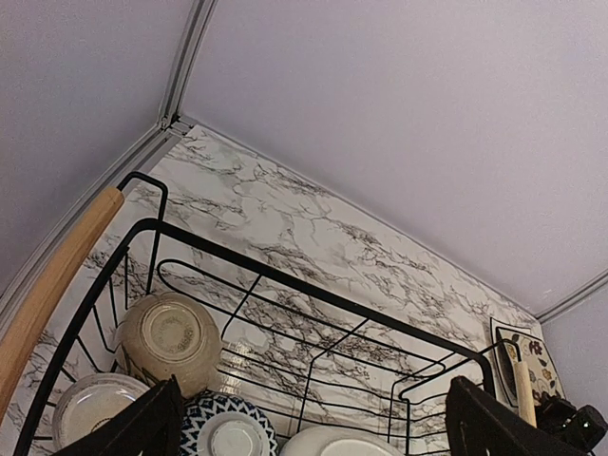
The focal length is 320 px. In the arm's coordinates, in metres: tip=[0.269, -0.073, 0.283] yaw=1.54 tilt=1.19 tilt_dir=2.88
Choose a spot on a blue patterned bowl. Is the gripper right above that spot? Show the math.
Blue patterned bowl: pixel (222, 425)
Where the gripper would land: (198, 431)
Gap right in the image ≈ 0.019 m
Gap up in the image ≈ 0.009 m
Image right, in the arm's axes = (cos(yaw), sin(yaw)) = (cos(1.54), sin(1.54)) = (0.031, 1.000)
Image up, in the arm's axes = (-sin(yaw), cos(yaw)) = (-1.000, 0.031)
Move = gap right × image right + gap up × image up = 0.019 × (0.031, 1.000) + 0.009 × (-1.000, 0.031) = (-0.008, 0.019) m
Goal = tip + move = (0.269, -0.073) + (-0.008, 0.019) = (0.261, -0.054) m
Length of the move = √((-0.008)² + 0.019²) = 0.021 m
Lined up (within 0.02 m)? 0.021 ≥ 0.02, so no
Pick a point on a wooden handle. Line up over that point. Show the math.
Wooden handle: pixel (520, 368)
Where the gripper would land: (198, 431)
Gap right in the image ≈ 0.326 m
Gap up in the image ≈ 0.052 m
Image right, in the arm's axes = (cos(yaw), sin(yaw)) = (cos(1.54), sin(1.54)) = (0.031, 1.000)
Image up, in the arm's axes = (-sin(yaw), cos(yaw)) = (-1.000, 0.031)
Move = gap right × image right + gap up × image up = 0.326 × (0.031, 1.000) + 0.052 × (-1.000, 0.031) = (-0.042, 0.328) m
Goal = tip + move = (0.269, -0.073) + (-0.042, 0.328) = (0.227, 0.255) m
Length of the move = √((-0.042)² + 0.328²) = 0.331 m
Lined up already (within 0.02 m)? 0.331 ≥ 0.02, so no
